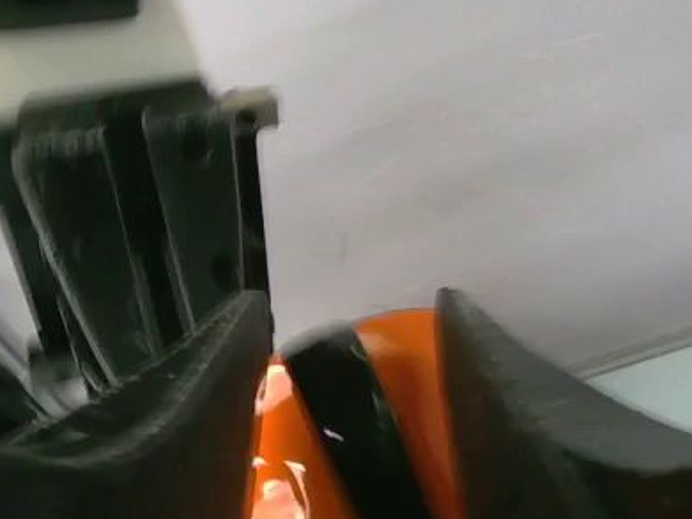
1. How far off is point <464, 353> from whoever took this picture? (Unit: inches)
Around 4.2 inches.
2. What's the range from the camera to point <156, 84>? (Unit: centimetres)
It's about 18.4 centimetres away.
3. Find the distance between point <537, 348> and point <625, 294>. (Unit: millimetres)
They're about 116 millimetres apart.
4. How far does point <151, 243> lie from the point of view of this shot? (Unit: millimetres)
Somewhere near 179 millimetres.
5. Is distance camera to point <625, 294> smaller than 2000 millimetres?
Yes
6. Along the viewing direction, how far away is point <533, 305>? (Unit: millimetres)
That's 764 millimetres.
